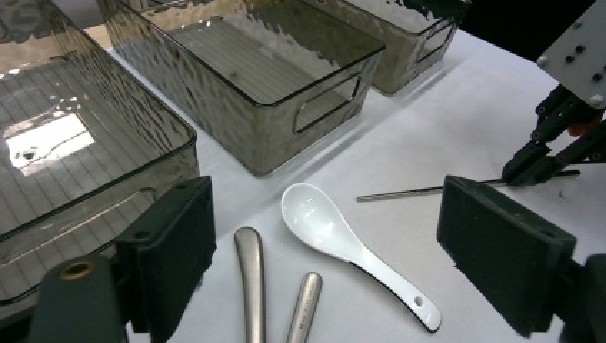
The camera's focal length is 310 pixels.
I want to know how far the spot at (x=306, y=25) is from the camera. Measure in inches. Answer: I'd estimate 13.1 inches.
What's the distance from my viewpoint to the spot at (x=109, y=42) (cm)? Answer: Roughly 36.2 centimetres.
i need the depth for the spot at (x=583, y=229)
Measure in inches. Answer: Looks like 10.6 inches.
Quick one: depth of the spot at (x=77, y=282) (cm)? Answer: Roughly 5.7 centimetres from the viewpoint.
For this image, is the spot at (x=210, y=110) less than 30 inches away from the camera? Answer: Yep
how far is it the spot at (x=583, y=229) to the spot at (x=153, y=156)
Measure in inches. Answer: My estimate is 14.8 inches.
